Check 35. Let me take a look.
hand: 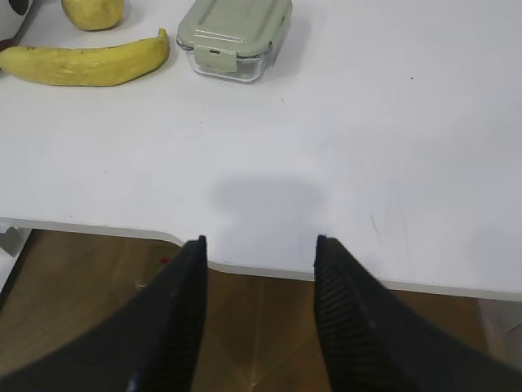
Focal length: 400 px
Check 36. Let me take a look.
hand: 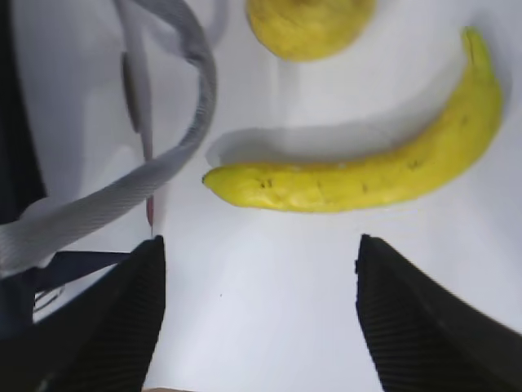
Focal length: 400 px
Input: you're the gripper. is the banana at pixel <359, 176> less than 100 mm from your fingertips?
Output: Nope.
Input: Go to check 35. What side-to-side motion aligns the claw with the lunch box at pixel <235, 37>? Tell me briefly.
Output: Approximately 18 mm to the left.
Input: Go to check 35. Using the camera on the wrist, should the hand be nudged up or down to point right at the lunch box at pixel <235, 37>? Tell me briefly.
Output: Nudge it up.
